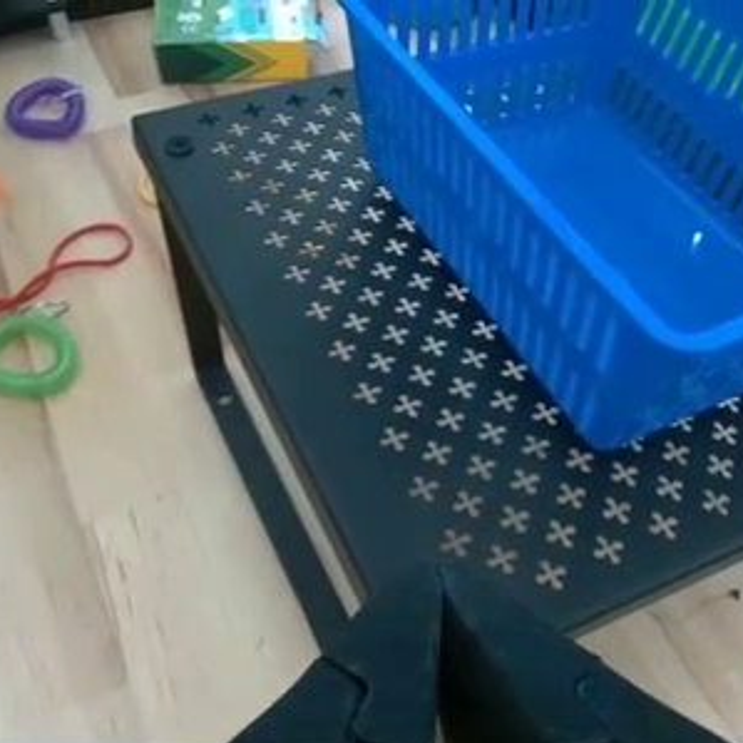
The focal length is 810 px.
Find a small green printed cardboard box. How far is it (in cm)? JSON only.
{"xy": [239, 50], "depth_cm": 50.8}
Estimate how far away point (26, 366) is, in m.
0.383
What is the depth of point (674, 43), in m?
0.249
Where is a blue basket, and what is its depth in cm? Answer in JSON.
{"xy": [692, 197], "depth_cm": 25.5}
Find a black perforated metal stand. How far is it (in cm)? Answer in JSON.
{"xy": [451, 473], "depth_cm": 19.6}
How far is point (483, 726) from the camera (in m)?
0.077
